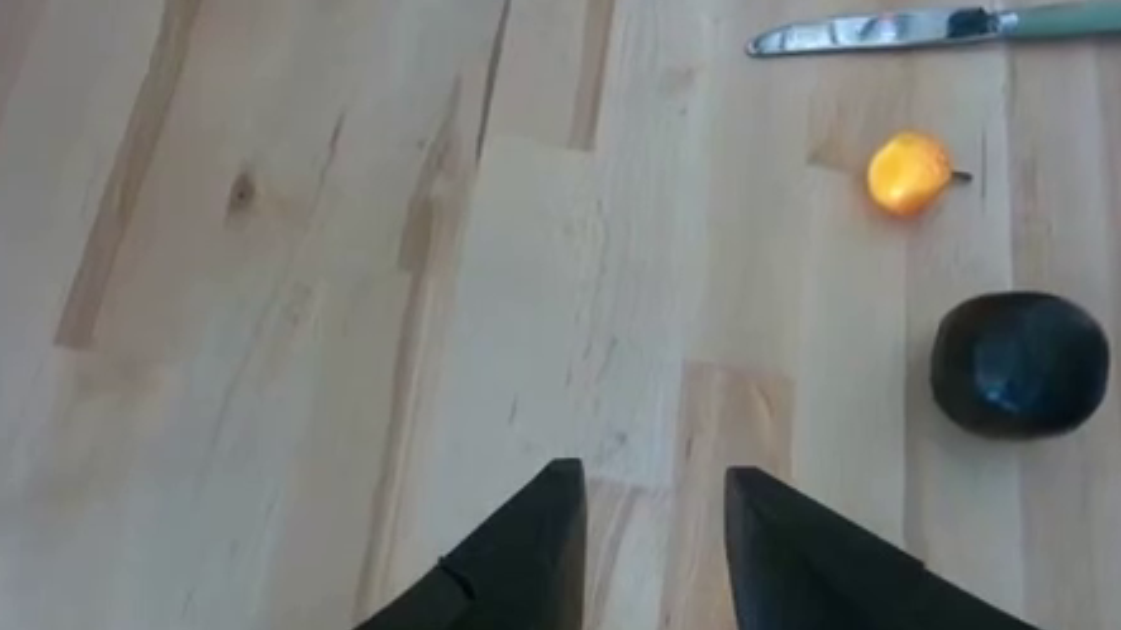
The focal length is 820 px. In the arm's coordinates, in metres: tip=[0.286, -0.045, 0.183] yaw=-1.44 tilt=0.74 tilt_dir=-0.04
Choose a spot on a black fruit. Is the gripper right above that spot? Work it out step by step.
Black fruit: at (1018, 365)
Spot straight below the gripper: (534, 608)
Gap right in the image: about 0.155 m
Gap up in the image: about 0.074 m
Image right, in the arm's axes = (cos(yaw), sin(yaw)) = (cos(-1.44), sin(-1.44)) = (0.130, -0.991)
Image up, in the arm's axes = (-sin(yaw), cos(yaw)) = (0.991, 0.130)
Move = gap right * image right + gap up * image up = 0.155 * (0.130, -0.991) + 0.074 * (0.991, 0.130) = (0.093, -0.144) m
Target = tip + move = (0.286, -0.045) + (0.093, -0.144) = (0.379, -0.189) m
Length of the move = sqrt(0.093^2 + (-0.144)^2) = 0.171 m
Lined up (within 0.02 m)? 0.171 >= 0.02, so no
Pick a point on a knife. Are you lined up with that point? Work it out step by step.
Knife: at (967, 24)
Spot straight below the gripper: (534, 608)
Gap right in the image: about 0.187 m
Gap up in the image: about 0.249 m
Image right, in the arm's axes = (cos(yaw), sin(yaw)) = (cos(-1.44), sin(-1.44)) = (0.130, -0.991)
Image up, in the arm's axes = (-sin(yaw), cos(yaw)) = (0.991, 0.130)
Move = gap right * image right + gap up * image up = 0.187 * (0.130, -0.991) + 0.249 * (0.991, 0.130) = (0.271, -0.153) m
Target = tip + move = (0.286, -0.045) + (0.271, -0.153) = (0.557, -0.198) m
Length of the move = sqrt(0.271^2 + (-0.153)^2) = 0.311 m
Lined up (within 0.02 m)? 0.311 >= 0.02, so no
